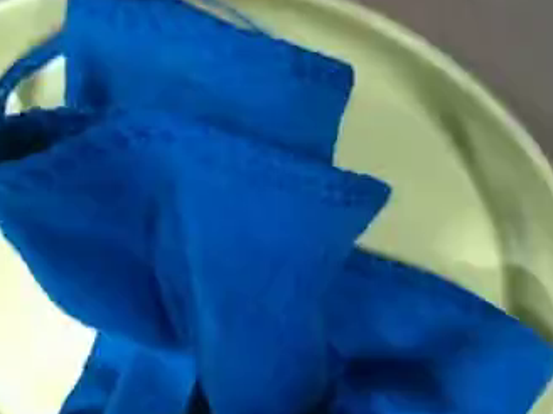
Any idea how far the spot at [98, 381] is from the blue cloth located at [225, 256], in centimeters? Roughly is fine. Estimated: 5 centimeters.
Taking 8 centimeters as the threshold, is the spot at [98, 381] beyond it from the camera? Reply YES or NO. YES
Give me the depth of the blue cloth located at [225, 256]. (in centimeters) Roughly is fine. The blue cloth located at [225, 256] sits about 11 centimeters away.
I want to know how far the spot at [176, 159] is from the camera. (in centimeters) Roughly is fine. 10 centimeters, roughly.
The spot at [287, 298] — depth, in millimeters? Roughly 108 millimeters from the viewpoint.
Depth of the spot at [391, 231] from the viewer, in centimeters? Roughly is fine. I'd estimate 16 centimeters.
